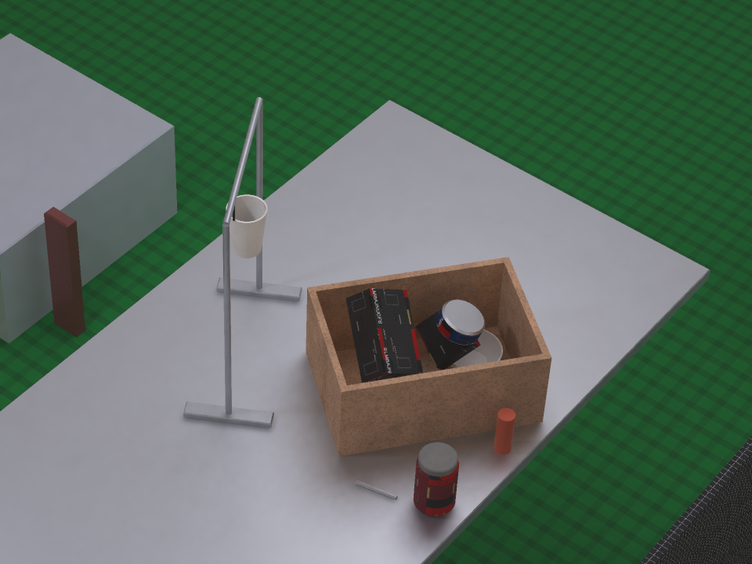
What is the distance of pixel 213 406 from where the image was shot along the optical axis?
380.8cm

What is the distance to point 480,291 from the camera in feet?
12.839

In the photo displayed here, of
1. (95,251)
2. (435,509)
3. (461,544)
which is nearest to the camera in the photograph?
(435,509)

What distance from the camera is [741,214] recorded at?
5500 mm

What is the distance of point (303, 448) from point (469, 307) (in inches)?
15.52

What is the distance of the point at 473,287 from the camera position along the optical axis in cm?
390.0

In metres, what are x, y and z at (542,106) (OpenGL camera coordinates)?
(0.455, 0.481, -5.779)

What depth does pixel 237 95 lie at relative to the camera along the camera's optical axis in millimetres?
5759

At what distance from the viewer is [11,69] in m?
5.331

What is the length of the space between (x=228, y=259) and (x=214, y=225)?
1.877 meters

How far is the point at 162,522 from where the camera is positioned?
362.9cm

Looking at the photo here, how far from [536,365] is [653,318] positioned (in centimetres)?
40.6

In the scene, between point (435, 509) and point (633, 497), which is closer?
point (435, 509)

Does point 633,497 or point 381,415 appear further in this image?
point 633,497

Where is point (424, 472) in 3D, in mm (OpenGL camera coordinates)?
(82, -324, -3595)

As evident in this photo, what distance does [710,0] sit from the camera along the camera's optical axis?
6149mm

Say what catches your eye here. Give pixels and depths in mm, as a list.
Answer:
- cylinder (504, 431): 3725 mm
- box (384, 334): 3684 mm

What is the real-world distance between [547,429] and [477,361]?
199 mm
